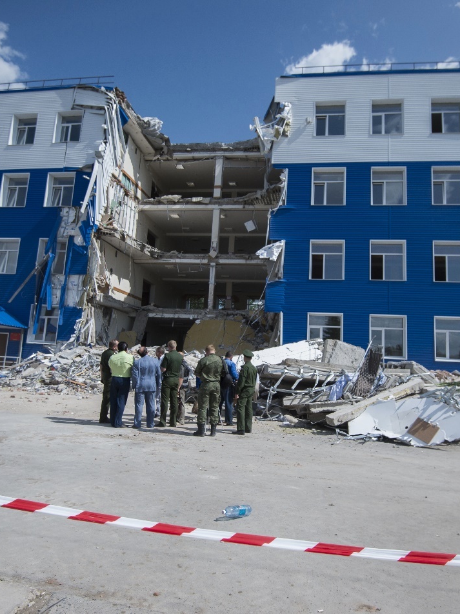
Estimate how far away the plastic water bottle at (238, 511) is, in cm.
459.8
